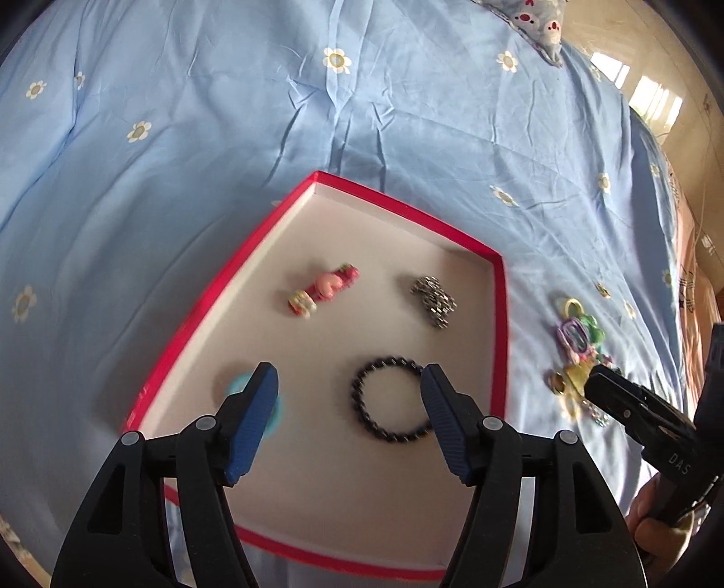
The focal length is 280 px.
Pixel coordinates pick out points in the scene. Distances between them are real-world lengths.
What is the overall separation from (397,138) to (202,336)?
37.1 cm

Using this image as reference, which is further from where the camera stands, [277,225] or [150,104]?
[150,104]

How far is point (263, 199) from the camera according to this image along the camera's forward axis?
264 mm

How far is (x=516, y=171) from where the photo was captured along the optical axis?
0.378 metres

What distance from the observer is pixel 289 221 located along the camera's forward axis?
0.792 ft

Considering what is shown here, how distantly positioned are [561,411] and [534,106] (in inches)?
20.33

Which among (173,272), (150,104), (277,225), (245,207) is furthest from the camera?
(150,104)

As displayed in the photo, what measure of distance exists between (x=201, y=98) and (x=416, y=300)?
1.391ft

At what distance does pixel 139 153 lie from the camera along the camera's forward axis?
272mm

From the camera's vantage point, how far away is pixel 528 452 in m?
0.062

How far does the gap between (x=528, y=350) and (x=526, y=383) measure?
0.121ft

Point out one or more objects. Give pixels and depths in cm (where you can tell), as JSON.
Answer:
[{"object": "silver chain bracelet", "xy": [434, 294]}, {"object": "teal ring", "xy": [238, 386]}, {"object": "blue flowered bedspread", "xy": [226, 113], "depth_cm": 31.5}, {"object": "black bead bracelet", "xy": [392, 398]}, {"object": "patterned pillow", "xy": [543, 22]}, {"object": "red tray", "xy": [397, 206], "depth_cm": 26.1}]

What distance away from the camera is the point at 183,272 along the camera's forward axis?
18.7 centimetres

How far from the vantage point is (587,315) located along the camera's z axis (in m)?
0.244

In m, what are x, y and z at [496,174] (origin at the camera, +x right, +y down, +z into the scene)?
(0.239, -0.201, 0.378)

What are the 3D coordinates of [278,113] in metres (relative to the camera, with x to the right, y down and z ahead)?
(-0.101, -0.263, 0.328)

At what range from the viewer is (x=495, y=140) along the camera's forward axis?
377 millimetres

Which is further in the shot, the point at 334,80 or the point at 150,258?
the point at 334,80
